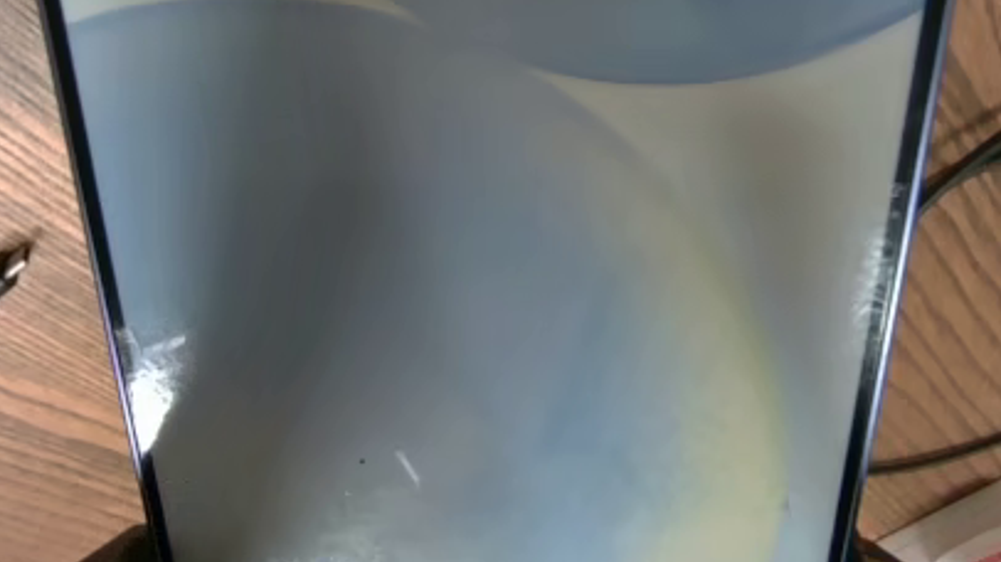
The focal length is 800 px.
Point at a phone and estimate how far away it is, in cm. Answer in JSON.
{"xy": [499, 92], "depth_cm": 6.7}
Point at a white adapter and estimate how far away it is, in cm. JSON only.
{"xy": [987, 548], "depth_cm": 36.8}
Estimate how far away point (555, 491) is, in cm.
8.0
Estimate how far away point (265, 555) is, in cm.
8.3
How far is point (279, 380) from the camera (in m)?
0.077
